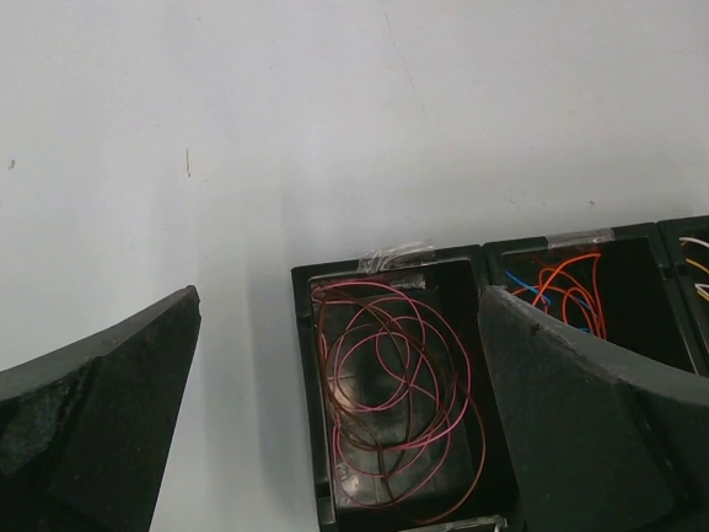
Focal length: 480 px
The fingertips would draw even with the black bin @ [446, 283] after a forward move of 11.2 centimeters.
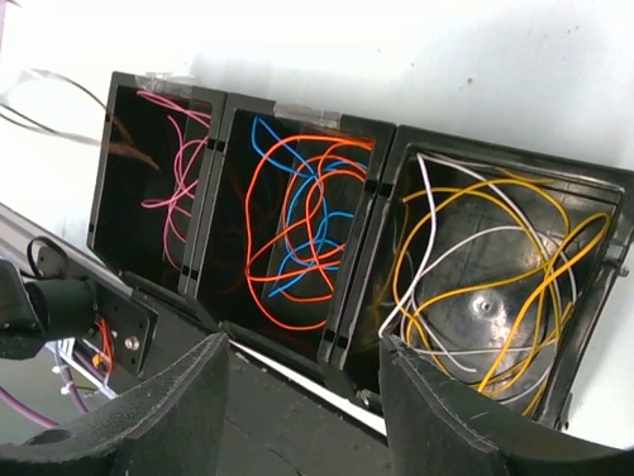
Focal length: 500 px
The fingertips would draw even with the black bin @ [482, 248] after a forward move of 13.8 centimeters.
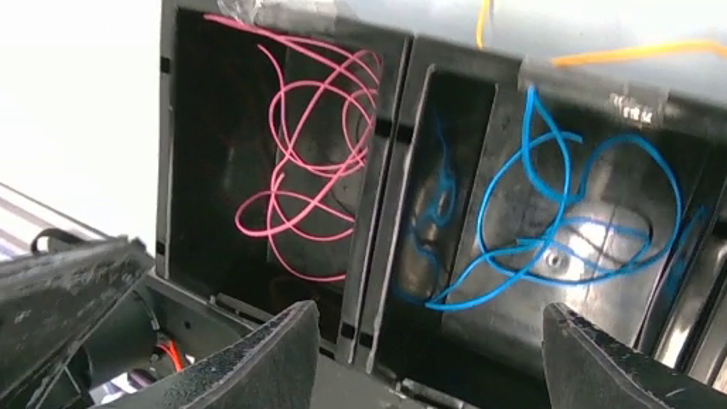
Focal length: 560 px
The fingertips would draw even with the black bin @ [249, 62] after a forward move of 17.0 centimeters.
